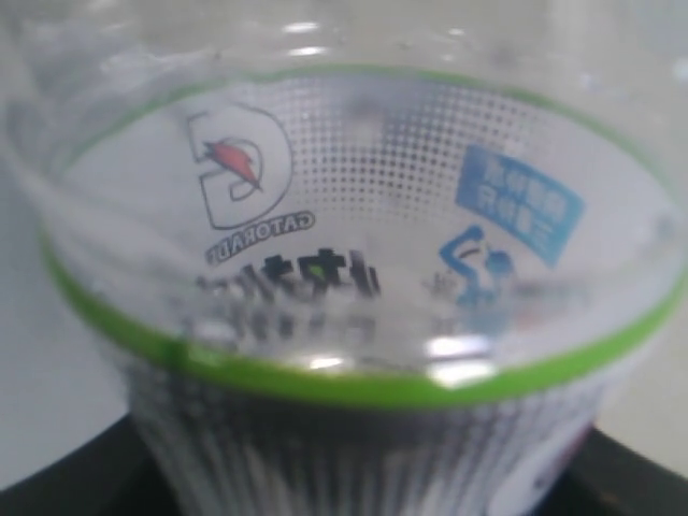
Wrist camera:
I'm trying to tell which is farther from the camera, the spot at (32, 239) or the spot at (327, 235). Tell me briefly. I'd go with the spot at (327, 235).
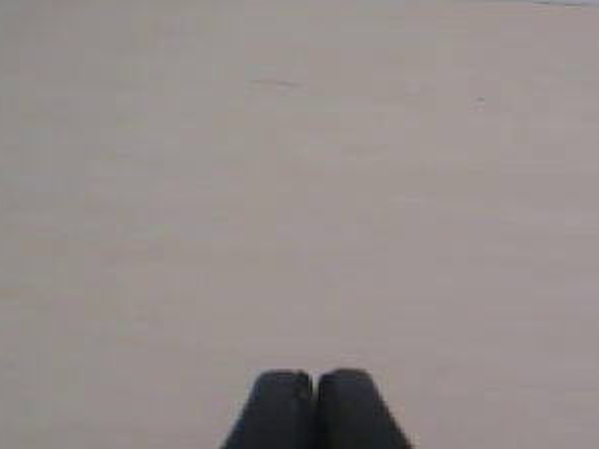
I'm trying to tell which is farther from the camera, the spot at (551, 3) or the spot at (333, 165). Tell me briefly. I'd go with the spot at (551, 3).
